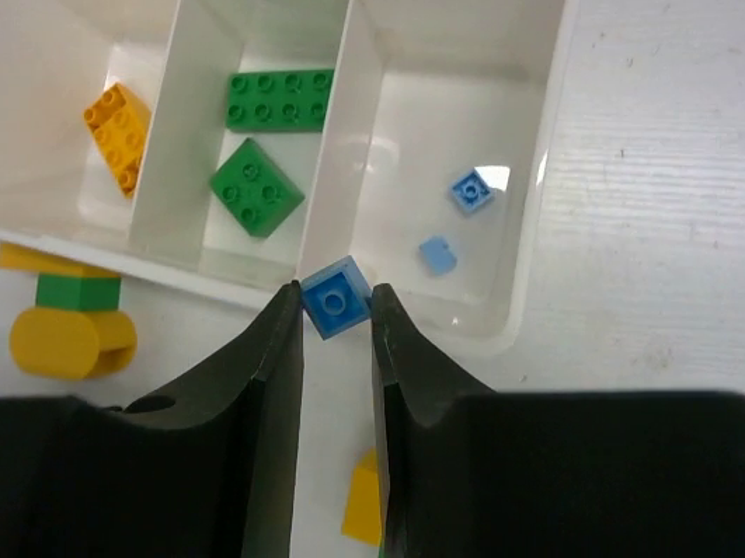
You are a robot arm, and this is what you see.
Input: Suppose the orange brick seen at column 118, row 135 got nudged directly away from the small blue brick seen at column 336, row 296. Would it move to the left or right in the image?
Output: left
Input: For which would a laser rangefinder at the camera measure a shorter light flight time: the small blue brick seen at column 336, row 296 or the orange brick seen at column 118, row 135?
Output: the small blue brick
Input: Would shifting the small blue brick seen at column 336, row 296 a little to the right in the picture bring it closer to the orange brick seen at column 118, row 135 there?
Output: no
